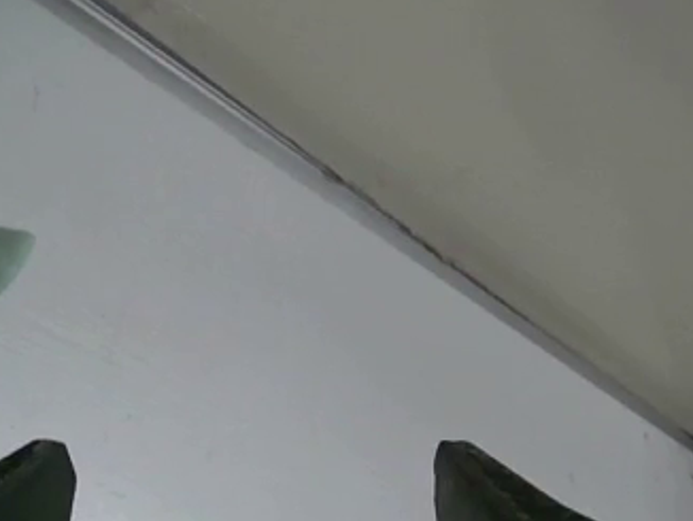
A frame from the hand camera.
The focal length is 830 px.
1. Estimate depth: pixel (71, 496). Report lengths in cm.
14.5 cm
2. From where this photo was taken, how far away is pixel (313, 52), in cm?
57.8 cm
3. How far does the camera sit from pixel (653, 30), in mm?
554 mm
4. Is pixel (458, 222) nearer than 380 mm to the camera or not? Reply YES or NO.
NO
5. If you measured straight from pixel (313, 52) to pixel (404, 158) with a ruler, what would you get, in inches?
4.7 in
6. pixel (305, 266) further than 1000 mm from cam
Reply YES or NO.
NO
